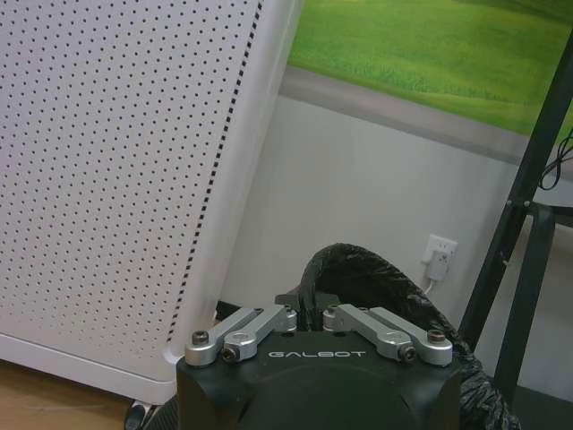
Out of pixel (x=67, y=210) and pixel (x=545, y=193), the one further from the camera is pixel (x=545, y=193).
